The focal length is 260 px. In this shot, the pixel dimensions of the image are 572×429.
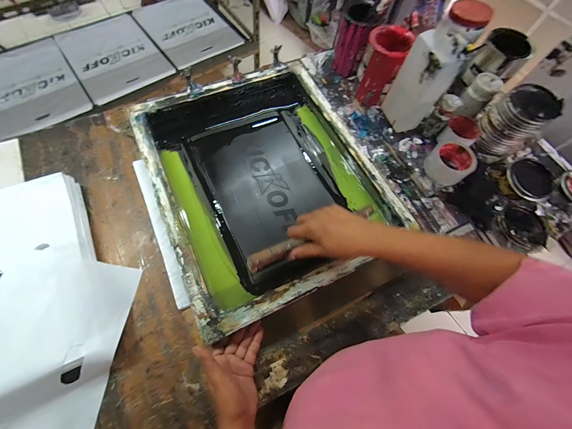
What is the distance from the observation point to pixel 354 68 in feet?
2.38

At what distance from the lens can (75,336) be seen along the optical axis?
16.87 inches

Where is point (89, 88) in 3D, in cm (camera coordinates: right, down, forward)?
(-88.6, -56.8, 116.2)

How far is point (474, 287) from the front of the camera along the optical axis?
346 millimetres

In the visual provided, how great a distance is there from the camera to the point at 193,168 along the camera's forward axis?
601 mm

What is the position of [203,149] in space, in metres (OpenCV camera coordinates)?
(-0.200, -0.157, 0.627)

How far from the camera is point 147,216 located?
0.56 metres

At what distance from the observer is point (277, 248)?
415 mm

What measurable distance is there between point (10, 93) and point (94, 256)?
1.20 m

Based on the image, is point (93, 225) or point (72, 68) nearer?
point (93, 225)

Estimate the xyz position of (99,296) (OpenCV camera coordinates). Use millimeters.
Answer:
(-340, 150, 470)

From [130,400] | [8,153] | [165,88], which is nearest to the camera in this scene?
[130,400]

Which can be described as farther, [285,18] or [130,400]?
[285,18]

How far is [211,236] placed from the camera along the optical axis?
53.4 centimetres

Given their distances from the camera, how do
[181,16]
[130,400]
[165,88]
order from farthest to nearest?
[181,16] → [165,88] → [130,400]

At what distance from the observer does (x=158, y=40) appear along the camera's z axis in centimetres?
131.1

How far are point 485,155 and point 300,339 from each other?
2.094 ft

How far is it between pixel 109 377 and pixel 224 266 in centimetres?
25.9

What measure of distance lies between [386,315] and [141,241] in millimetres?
516

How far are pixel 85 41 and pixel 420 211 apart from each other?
1.68 m

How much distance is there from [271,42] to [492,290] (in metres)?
2.42

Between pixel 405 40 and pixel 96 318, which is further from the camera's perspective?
pixel 405 40

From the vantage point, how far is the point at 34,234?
0.47 meters
